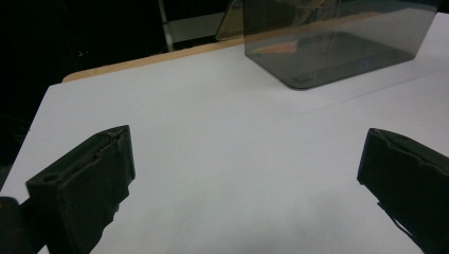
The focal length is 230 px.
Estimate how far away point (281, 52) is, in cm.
30.0
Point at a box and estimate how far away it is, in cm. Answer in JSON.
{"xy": [340, 48], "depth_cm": 27.8}
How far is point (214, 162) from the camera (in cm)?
21.2
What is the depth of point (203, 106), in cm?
28.6
